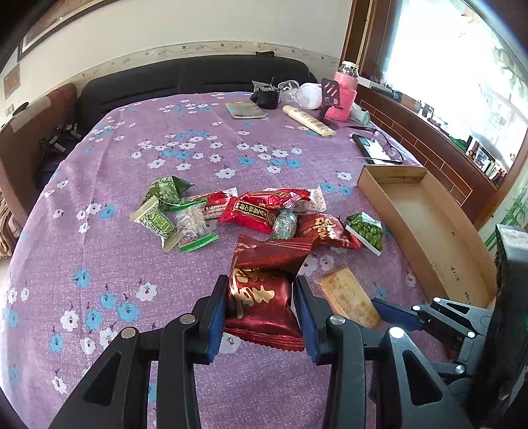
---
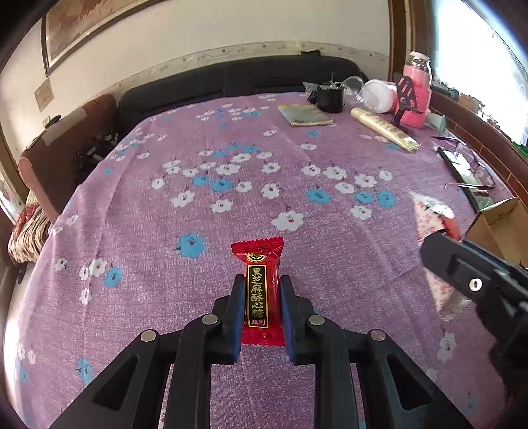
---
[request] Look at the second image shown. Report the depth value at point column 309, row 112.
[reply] 13.5 inches
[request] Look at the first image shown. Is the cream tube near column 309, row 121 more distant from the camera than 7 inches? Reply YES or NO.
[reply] YES
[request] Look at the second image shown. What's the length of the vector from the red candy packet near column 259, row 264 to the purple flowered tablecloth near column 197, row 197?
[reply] 4.7 inches
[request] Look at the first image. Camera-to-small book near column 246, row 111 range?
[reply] 17.0 inches
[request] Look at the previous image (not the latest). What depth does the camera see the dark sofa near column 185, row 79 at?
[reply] 40.4 inches
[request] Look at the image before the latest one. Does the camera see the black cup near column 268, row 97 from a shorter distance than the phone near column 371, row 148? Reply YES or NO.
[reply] NO
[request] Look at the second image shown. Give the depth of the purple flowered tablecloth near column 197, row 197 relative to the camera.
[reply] 8.0 inches
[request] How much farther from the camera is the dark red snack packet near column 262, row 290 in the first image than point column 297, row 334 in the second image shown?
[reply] 1.0 inches
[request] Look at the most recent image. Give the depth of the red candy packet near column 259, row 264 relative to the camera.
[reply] 4.7 inches
